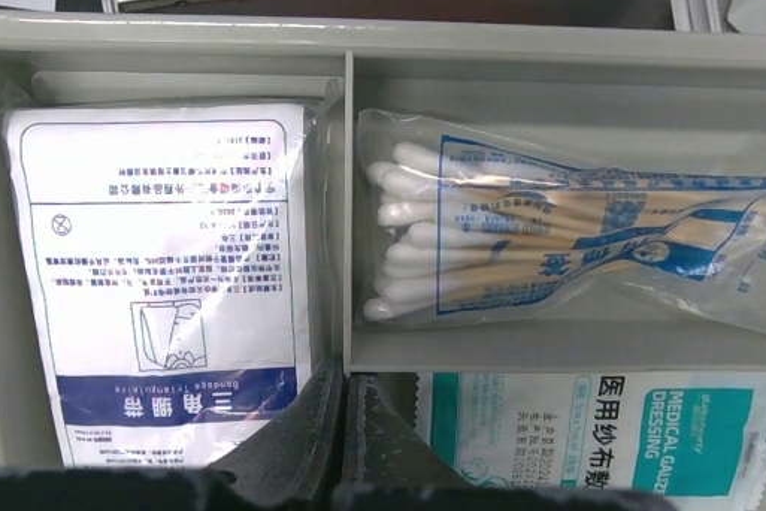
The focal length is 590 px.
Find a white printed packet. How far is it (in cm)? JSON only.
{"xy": [160, 215], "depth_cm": 12.5}
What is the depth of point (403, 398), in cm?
16.0
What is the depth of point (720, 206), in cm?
14.6
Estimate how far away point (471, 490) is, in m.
0.033
